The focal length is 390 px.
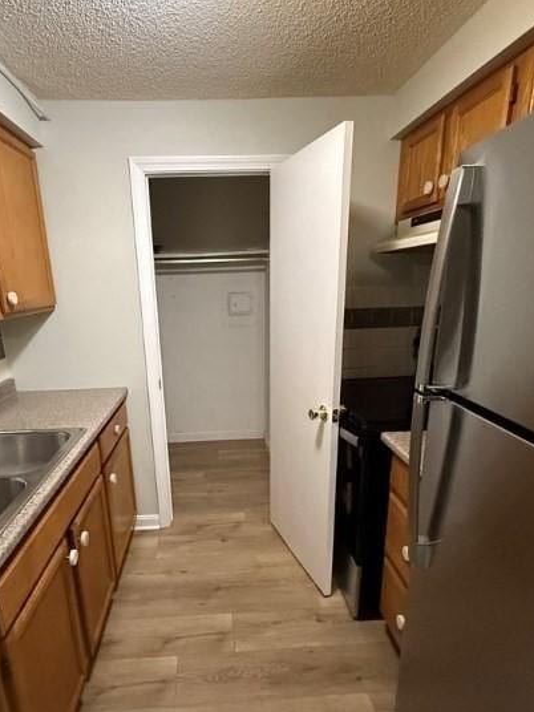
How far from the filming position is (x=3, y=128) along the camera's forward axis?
167cm

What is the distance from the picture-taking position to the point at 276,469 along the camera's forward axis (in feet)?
7.22

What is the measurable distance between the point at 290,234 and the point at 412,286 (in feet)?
2.67

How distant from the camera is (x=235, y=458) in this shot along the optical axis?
329 centimetres

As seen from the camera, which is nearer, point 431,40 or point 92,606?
point 92,606

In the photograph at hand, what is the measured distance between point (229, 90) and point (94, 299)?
118 cm

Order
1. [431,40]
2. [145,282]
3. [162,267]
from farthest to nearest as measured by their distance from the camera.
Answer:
[162,267], [145,282], [431,40]

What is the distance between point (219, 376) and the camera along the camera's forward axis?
3.62 metres

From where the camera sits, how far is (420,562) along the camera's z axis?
94 cm

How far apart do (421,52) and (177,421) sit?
2972 mm

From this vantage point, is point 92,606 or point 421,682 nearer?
point 421,682

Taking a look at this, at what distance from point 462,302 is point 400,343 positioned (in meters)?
1.58

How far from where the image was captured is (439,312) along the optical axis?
2.77 feet

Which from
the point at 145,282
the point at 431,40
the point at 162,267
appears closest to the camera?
the point at 431,40

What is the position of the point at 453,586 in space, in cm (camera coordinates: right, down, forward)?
(39, 49, 82)

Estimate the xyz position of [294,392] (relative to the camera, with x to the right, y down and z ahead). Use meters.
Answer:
(0.12, 0.19, 1.94)

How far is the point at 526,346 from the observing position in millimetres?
663

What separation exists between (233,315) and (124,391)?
5.35 ft

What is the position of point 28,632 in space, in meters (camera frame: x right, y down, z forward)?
(-0.62, 0.72, 0.89)

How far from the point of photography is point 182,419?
362 cm

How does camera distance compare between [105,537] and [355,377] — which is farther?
[355,377]

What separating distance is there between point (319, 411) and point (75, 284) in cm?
142

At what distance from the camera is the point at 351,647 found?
5.03 feet
